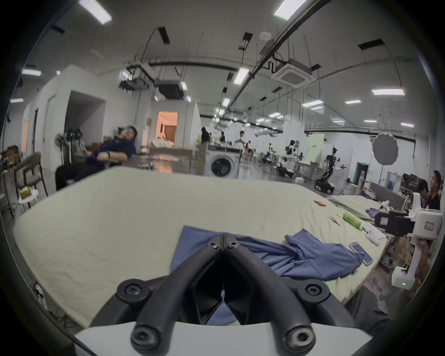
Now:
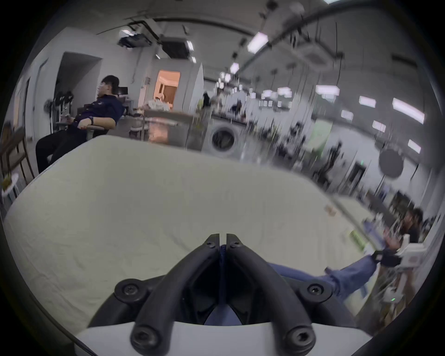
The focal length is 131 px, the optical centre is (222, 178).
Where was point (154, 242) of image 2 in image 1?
[164, 222]
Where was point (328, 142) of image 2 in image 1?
[323, 151]
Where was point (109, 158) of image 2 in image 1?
[128, 180]
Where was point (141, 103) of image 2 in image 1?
[145, 142]
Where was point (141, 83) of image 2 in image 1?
[143, 124]
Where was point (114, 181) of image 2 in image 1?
[134, 193]
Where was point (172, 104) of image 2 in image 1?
[173, 142]
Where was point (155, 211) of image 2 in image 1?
[165, 207]
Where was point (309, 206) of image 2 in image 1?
[298, 203]
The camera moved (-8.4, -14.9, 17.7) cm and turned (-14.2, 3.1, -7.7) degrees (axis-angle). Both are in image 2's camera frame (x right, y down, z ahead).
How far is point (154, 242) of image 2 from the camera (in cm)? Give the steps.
Same point in image 1: (164, 222)
Lens distortion: too large to triangulate
Depth by eye: about 28.9 cm
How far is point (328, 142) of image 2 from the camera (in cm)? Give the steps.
Same point in image 1: (323, 151)
Lens distortion: too large to triangulate
Depth by eye: about 404.1 cm
